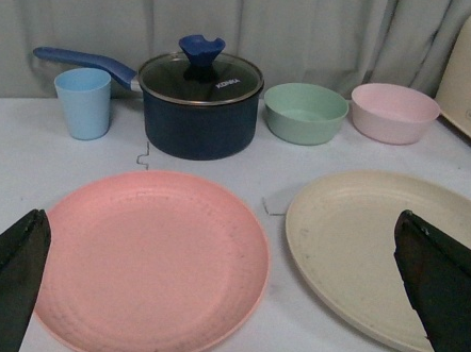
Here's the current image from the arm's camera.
### If the pink plate @ x=157, y=271 were slid straight up to the top edge of the photo, would it still be in the right half?
[A] no
[B] yes
A

### Suppose a sheet of paper hides the photo's left half. Would most of the pink plate @ x=157, y=271 be hidden?
[A] no
[B] yes
B

